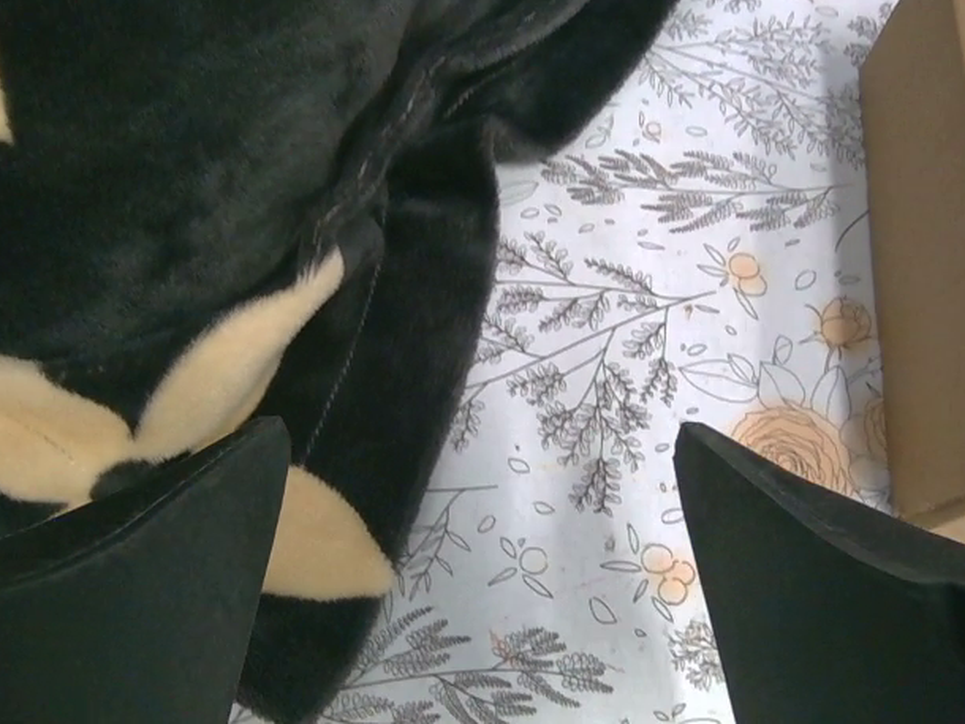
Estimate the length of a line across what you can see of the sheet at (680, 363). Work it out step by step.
True size ≈ 13.3 cm
Edges: (494, 303), (882, 429)
Size in the image = √((882 − 494)² + (429 − 303)²) = 408 px
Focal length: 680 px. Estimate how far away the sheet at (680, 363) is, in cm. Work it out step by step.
Depth = focal length × true size ÷ size in the image = 680 × 13.3 ÷ 408 = 22.2 cm
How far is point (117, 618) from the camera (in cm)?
8.2
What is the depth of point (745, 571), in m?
0.111
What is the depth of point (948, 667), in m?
0.062
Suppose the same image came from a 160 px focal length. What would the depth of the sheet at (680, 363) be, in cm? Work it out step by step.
Depth = focal length × true size ÷ size in the image = 160 × 13.3 ÷ 408 = 5.2 cm
